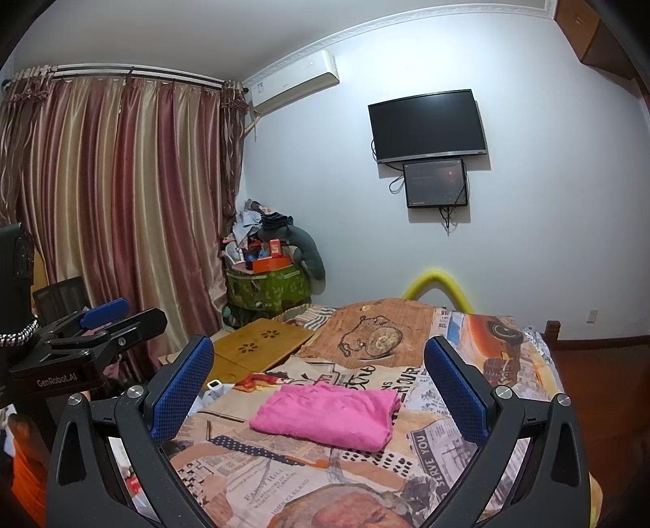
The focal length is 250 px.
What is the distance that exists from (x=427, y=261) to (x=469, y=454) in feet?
4.622

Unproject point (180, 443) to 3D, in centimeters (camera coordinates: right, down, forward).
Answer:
(-26.2, 33.2, 34.2)

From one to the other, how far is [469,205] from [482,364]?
1108 mm

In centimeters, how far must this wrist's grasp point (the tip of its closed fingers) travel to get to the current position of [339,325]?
84.6

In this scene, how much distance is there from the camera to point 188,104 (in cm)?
167.4

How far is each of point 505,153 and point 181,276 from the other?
7.718 feet

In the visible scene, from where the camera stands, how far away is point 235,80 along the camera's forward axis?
1.881 meters

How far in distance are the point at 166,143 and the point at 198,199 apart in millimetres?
566

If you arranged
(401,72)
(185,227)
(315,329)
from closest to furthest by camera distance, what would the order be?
(315,329) → (401,72) → (185,227)

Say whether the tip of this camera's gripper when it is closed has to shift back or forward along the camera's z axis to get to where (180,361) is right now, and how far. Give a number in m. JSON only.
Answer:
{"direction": "back", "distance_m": 0.034}

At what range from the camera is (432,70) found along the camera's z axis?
1159 mm

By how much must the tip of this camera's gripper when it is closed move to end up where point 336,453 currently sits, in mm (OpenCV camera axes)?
(31, 270, 209)

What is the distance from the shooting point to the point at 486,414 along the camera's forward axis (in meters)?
0.065

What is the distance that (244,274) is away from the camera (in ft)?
6.044

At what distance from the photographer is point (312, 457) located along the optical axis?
0.324m

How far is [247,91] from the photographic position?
200.6 cm

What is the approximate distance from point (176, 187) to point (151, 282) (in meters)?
0.749

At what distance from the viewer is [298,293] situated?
6.368 feet

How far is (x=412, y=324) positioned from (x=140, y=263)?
5.420 ft

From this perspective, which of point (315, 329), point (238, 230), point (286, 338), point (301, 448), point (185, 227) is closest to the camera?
point (301, 448)

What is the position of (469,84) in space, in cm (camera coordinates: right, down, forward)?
(98.7, -120.6, 106.0)

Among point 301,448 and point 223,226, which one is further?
point 223,226

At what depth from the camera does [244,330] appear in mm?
1087

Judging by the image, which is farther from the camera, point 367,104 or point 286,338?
point 367,104

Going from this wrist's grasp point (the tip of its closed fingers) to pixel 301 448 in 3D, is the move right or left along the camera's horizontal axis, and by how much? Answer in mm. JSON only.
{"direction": "left", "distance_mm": 28}

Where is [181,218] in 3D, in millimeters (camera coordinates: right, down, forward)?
(-1031, -392, 1689)

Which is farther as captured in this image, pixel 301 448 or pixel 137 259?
pixel 137 259
